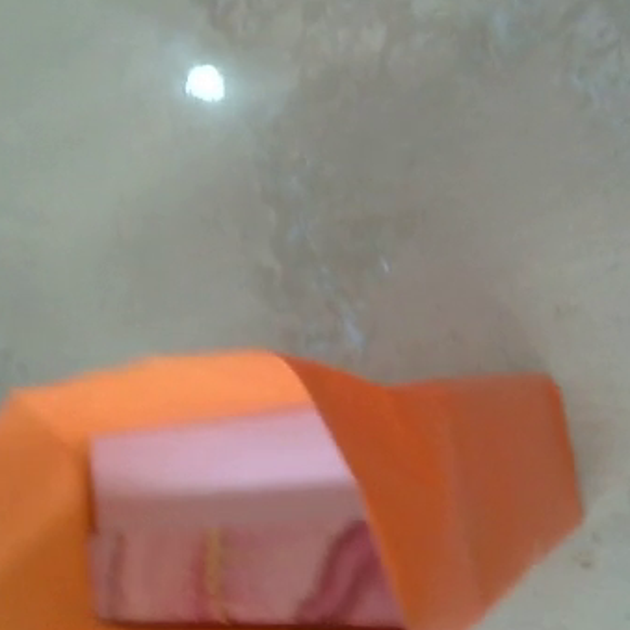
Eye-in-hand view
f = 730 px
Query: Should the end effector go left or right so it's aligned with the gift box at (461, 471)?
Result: Right
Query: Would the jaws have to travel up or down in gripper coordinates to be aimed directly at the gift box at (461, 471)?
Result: Down
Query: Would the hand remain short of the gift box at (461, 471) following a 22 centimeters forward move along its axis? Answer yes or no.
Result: No
